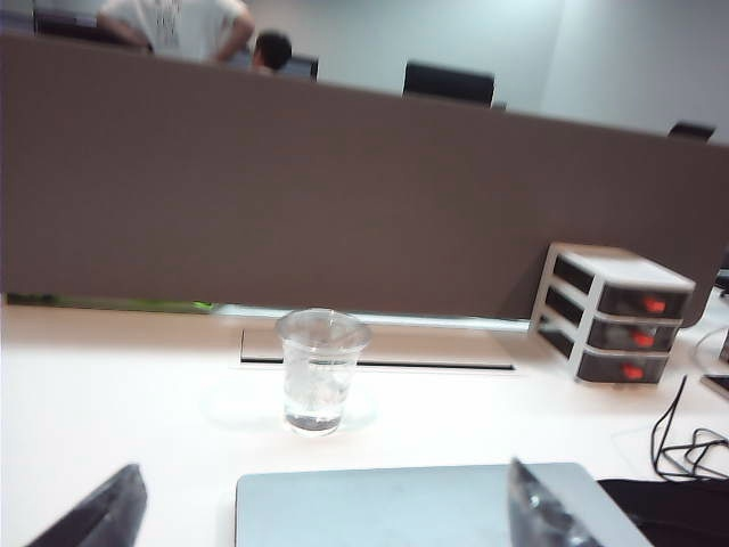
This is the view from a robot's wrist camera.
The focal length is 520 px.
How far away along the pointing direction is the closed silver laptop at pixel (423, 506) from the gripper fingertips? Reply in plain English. Only counting the approach direction, the closed silver laptop at pixel (423, 506) is forward of the fingertip plane by 20.9 cm.
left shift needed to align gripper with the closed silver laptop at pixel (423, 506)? no
